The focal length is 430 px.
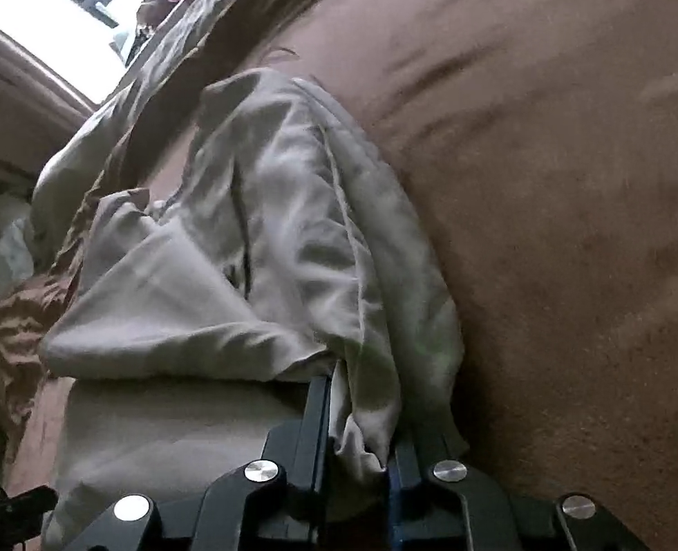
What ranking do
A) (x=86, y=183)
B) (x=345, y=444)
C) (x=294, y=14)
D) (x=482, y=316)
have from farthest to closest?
(x=86, y=183) → (x=294, y=14) → (x=482, y=316) → (x=345, y=444)

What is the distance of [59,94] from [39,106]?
3.68 inches

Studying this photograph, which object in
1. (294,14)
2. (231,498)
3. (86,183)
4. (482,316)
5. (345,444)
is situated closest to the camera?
(231,498)

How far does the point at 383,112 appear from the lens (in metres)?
0.295

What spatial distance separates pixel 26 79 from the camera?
1.261 meters

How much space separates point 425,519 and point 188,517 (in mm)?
46

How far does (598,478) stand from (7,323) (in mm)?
1379

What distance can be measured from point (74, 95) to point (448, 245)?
1.759 m

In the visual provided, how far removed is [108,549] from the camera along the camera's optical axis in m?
0.060

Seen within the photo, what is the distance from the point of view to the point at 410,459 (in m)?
0.089

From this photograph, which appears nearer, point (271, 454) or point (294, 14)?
point (271, 454)

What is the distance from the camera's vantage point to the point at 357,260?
0.449 ft

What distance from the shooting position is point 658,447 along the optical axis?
0.339 feet

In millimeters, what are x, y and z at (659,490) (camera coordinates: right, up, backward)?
(96, -65, -97)

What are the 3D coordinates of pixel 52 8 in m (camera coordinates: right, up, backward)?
(-1.605, 1.481, -1.752)

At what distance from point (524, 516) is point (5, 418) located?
1454mm

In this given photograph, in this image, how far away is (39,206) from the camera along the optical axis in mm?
1178

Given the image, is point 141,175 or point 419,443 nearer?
point 419,443

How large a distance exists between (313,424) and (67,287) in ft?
3.574

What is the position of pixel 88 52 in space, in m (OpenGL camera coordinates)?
(-1.293, 1.141, -1.805)

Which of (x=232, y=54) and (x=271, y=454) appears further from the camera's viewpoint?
(x=232, y=54)

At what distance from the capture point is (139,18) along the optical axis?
1.615 metres

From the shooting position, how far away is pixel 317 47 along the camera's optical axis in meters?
0.493
